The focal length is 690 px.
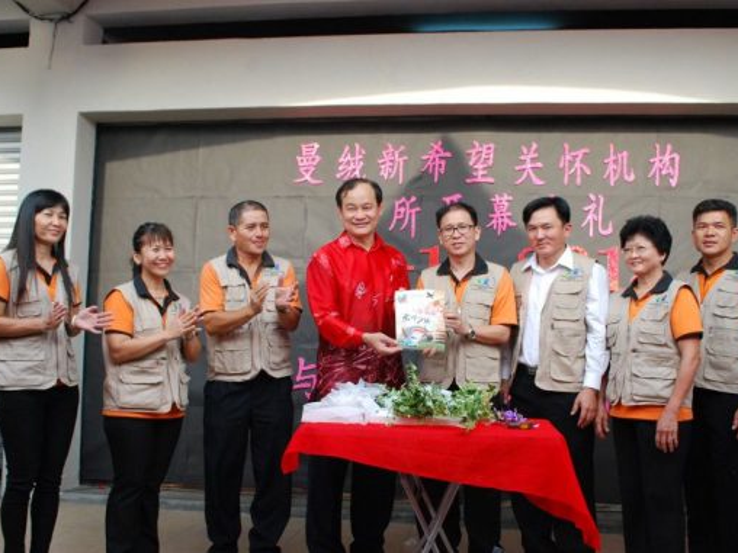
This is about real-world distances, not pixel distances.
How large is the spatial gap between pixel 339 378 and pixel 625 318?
1.37 metres

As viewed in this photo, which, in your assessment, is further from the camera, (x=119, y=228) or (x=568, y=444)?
(x=119, y=228)

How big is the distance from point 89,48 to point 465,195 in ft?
9.72

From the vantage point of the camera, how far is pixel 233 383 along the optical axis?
3504 millimetres

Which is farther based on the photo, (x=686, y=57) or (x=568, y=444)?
(x=686, y=57)

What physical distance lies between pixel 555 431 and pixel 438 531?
0.74 meters

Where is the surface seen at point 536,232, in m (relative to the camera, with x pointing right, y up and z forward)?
(0.81, 0.21, 3.32)

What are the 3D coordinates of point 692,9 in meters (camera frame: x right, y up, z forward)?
(2.31, 1.91, 4.91)

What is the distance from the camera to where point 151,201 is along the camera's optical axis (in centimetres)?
524

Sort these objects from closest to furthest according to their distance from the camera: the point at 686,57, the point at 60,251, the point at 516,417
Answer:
1. the point at 516,417
2. the point at 60,251
3. the point at 686,57

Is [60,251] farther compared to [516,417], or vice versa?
[60,251]

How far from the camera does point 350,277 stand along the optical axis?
135 inches

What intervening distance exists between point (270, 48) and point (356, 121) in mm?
790

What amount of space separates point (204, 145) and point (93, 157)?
2.80ft

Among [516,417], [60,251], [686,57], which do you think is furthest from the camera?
[686,57]

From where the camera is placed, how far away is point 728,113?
472 cm

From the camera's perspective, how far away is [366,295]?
3427 millimetres

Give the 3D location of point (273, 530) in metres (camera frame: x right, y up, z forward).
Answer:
(-0.47, -1.27, 3.47)

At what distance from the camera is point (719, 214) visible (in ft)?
10.6

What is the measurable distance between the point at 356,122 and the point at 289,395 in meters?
2.25

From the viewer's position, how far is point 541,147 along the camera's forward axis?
4.88m

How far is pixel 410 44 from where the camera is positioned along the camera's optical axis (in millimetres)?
4816

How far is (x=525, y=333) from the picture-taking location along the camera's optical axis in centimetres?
335
